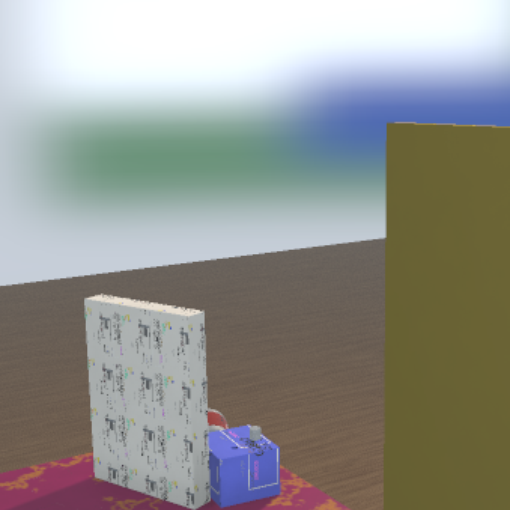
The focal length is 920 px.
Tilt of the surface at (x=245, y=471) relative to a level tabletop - 90 deg
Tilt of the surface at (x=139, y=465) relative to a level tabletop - 90 deg
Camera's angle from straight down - 80 deg
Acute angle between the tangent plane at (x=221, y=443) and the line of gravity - 90 deg
